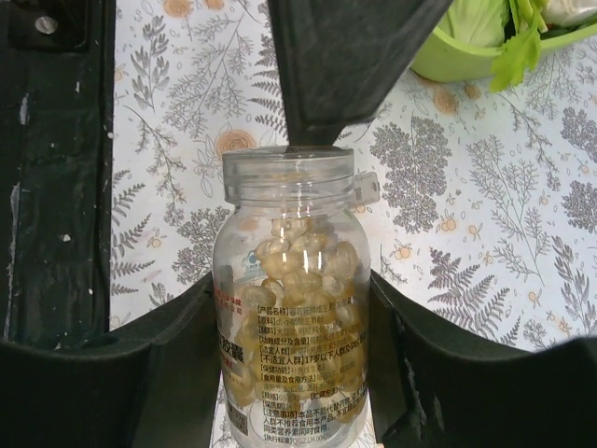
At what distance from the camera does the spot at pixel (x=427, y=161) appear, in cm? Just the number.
38.4
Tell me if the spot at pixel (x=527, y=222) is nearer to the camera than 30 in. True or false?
true
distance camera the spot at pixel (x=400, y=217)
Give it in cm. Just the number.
36.5
